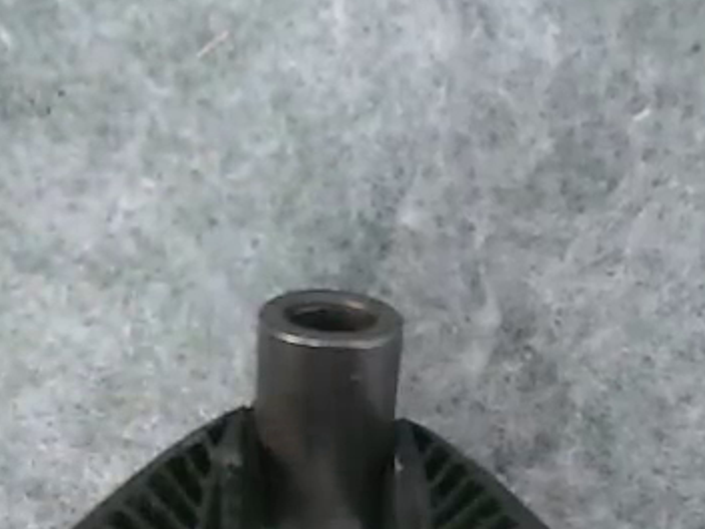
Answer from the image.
Looking through the camera, pixel (597, 433) is about 13.9 centimeters away.
Going straight from pixel (603, 259) to the grey carpet seen at (683, 119) covers 2.4 centimeters.
Comparing how far pixel (265, 447) and pixel (85, 483) are from the camera, the nearer is pixel (265, 447).
Judging by eye, the grey carpet seen at (683, 119) is 13.6 centimeters from the camera.
In this image, the depth of pixel (603, 259) is roughly 13.7 centimeters.
The z-distance from the camera to pixel (11, 147) is 13.4 centimeters.
